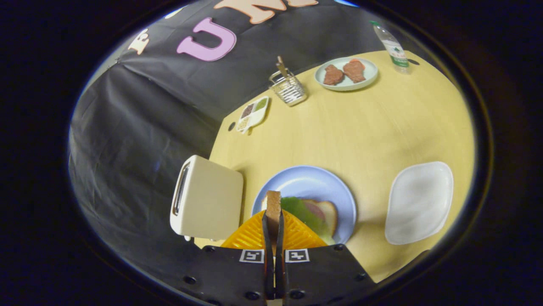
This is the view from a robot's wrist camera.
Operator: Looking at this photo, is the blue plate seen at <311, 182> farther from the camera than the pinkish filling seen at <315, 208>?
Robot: yes
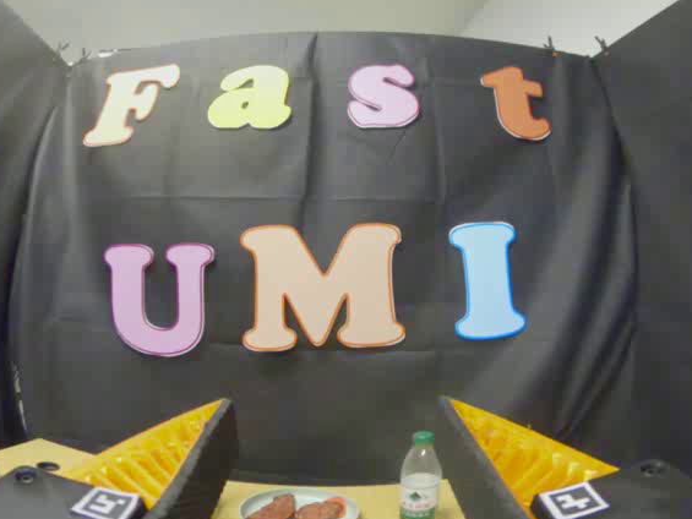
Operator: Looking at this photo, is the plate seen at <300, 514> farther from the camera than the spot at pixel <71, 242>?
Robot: no
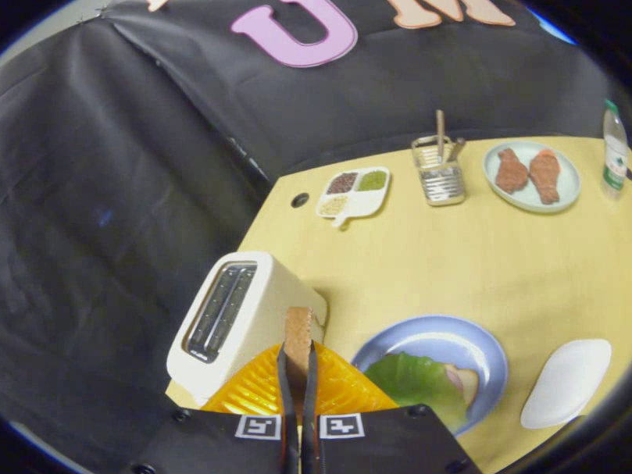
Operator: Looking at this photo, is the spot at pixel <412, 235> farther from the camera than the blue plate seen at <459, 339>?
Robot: yes
